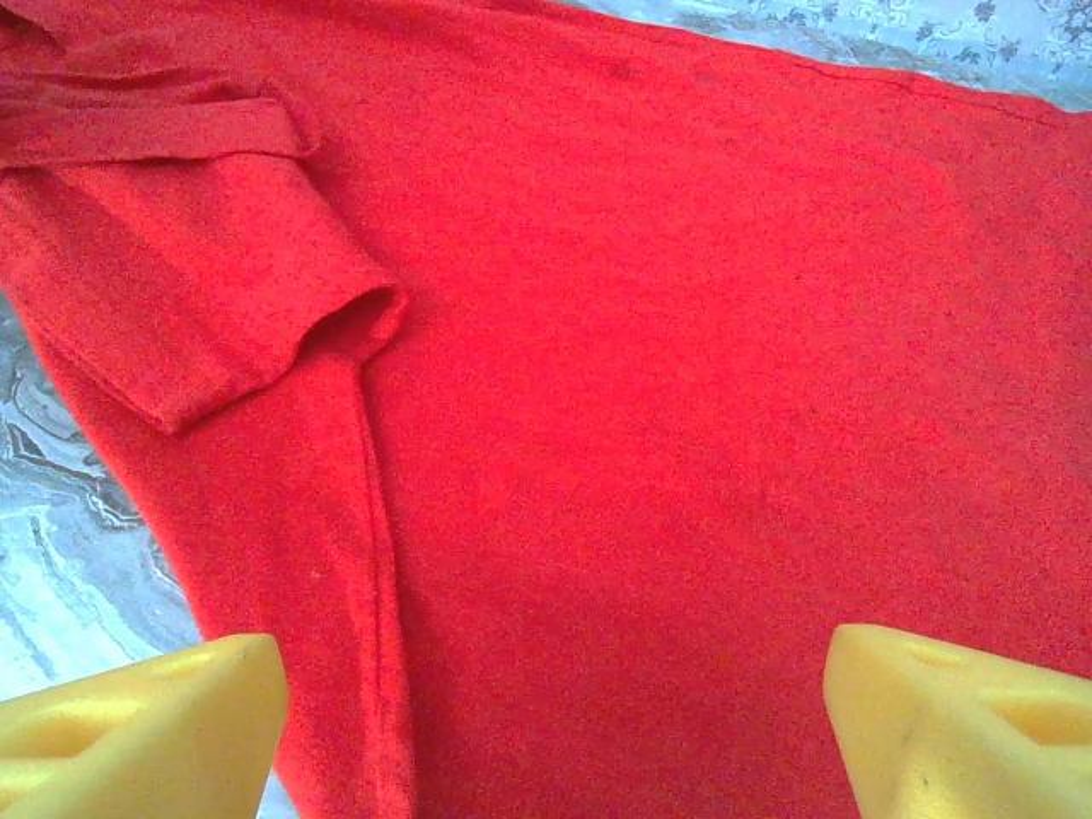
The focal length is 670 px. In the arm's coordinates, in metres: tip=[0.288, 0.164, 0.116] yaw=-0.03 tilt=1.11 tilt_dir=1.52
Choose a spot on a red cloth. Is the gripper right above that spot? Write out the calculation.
Red cloth: at (726, 388)
Going straight down, the gripper lands at: (544, 782)
Gap right in the image ≈ 0.067 m
Gap up in the image ≈ 0.128 m
Image right, in the arm's axes = (cos(yaw), sin(yaw)) = (cos(-0.03), sin(-0.03)) = (1.000, -0.030)
Image up, in the arm's axes = (-sin(yaw), cos(yaw)) = (0.030, 1.000)
Move = gap right × image right + gap up × image up = 0.067 × (1.000, -0.030) + 0.128 × (0.030, 1.000) = (0.071, 0.126) m
Target = tip + move = (0.288, 0.164) + (0.071, 0.126) = (0.359, 0.290) m
Length of the move = √(0.071² + 0.126²) = 0.145 m
Lined up (within 0.02 m)? 0.145 ≥ 0.02, so no
